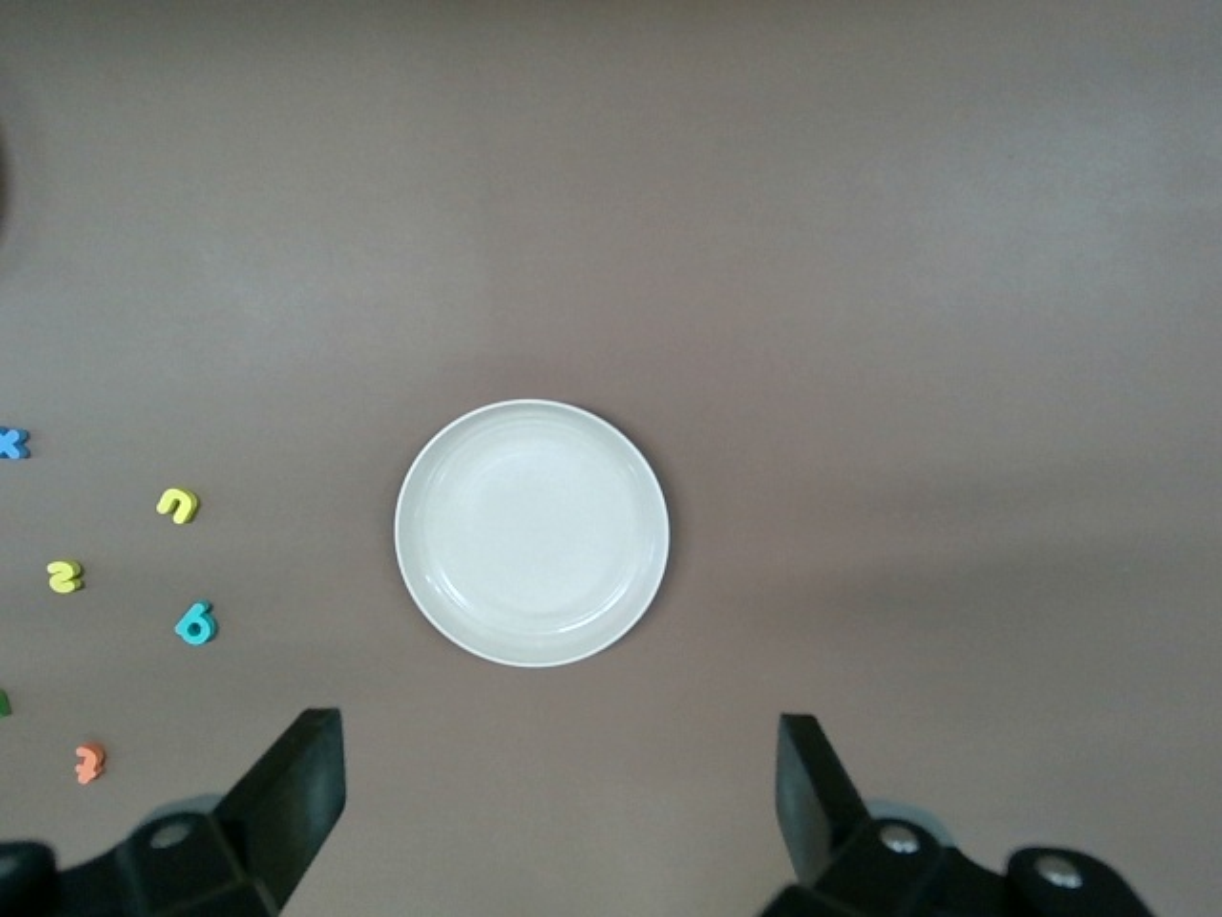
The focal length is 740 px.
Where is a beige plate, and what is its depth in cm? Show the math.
Position in the image: (535, 532)
Edges: (394, 533), (669, 533)
Apparent size = 669 - 394 = 275 px
Actual size ≈ 20.1 cm
Distance from the camera = focal length · actual size / apparent size = 740 · 20.1 / 275 = 54.1 cm
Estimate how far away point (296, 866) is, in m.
0.127
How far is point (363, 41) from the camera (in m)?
0.517
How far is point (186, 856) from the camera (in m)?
0.101
